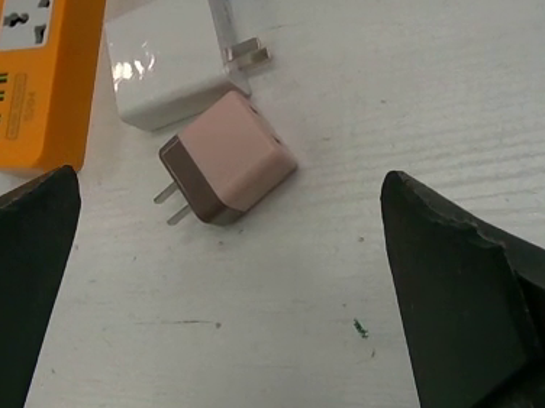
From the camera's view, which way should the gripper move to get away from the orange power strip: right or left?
right
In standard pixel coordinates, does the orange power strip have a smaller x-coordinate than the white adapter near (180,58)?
yes
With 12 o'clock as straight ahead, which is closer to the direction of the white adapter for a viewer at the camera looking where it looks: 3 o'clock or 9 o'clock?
9 o'clock
